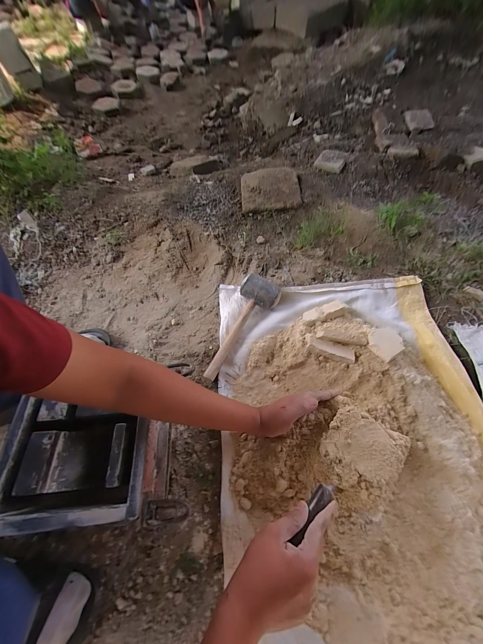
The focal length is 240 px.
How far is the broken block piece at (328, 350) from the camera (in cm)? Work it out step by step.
Edge pixels: (307, 343), (355, 358)
Actual span ≈ 10.9 cm
Apparent span = √((355 - 307)² + (358 - 343)²) = 50 px
Distance = focal length · actual span / apparent span = 240 · 10.9 / 50 = 52.3 cm
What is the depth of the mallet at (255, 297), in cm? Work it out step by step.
Edge pixels: (264, 278), (213, 381)
Actual span ≈ 28.5 cm
Apparent span = √((264 - 213)² + (381 - 278)²) = 115 px
Distance = focal length · actual span / apparent span = 240 · 28.5 / 115 = 59.5 cm
